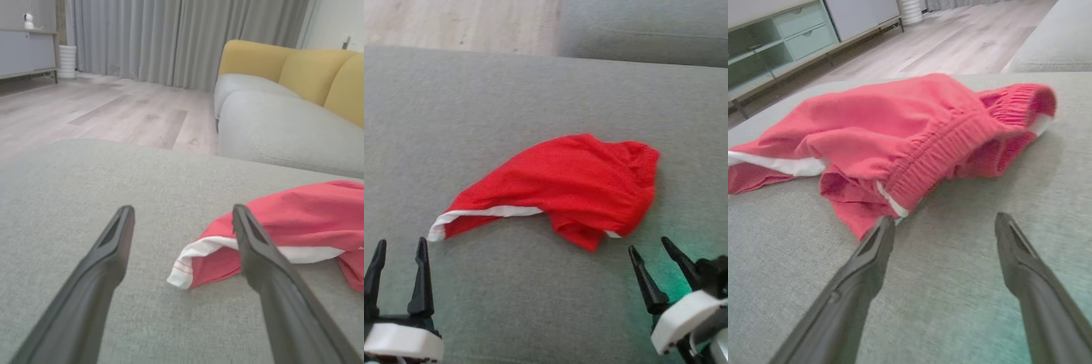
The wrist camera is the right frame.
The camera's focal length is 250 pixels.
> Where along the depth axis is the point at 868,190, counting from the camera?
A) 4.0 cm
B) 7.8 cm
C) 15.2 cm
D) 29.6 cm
C
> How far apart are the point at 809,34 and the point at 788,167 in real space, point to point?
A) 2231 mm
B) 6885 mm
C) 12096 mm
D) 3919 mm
A
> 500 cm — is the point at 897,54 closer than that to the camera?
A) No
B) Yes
B
